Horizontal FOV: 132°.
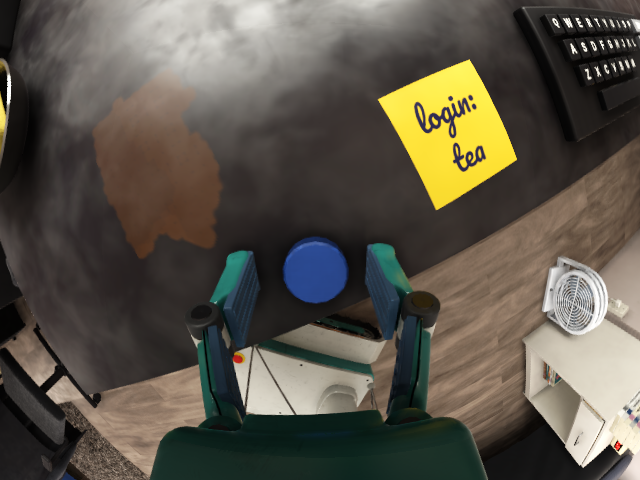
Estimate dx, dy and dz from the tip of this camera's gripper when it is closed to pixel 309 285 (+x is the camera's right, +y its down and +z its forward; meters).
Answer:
(-0.001, 0.004, 0.007)

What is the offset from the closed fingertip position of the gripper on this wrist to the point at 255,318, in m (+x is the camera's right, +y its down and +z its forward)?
(-0.035, 0.028, 0.026)

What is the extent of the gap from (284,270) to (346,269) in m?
0.032

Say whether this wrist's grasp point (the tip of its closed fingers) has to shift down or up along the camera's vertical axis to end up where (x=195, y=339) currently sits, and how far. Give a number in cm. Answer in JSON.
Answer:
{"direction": "down", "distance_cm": 1.8}

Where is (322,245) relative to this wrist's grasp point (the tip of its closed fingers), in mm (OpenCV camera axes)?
(5, -17, 2)

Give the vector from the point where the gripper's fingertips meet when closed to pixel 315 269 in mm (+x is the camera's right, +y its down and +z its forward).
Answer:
(2, -5, 5)

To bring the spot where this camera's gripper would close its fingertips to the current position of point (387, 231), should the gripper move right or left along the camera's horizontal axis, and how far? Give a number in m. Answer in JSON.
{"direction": "right", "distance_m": 0.042}

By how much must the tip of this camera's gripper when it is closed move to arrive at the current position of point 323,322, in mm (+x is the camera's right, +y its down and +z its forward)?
(16, 269, 805)

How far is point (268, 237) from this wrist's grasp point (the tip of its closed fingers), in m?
0.035

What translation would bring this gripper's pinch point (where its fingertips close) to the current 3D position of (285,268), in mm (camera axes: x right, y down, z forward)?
(-13, -5, 5)

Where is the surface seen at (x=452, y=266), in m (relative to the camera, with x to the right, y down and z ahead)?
(0.516, 0.103, 0.992)

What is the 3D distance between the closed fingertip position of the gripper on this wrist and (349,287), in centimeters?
3.2

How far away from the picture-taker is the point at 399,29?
12.4 cm

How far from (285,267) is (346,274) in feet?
0.103

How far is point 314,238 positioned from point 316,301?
0.033 m

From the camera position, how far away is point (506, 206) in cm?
14.9

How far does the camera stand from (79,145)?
13.1cm

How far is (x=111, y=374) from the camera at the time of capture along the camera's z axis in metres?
0.174

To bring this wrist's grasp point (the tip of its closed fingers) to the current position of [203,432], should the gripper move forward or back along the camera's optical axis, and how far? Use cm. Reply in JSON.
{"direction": "back", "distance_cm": 8.9}

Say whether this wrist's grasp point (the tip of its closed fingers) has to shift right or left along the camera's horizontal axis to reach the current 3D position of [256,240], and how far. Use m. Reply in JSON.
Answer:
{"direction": "left", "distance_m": 0.031}
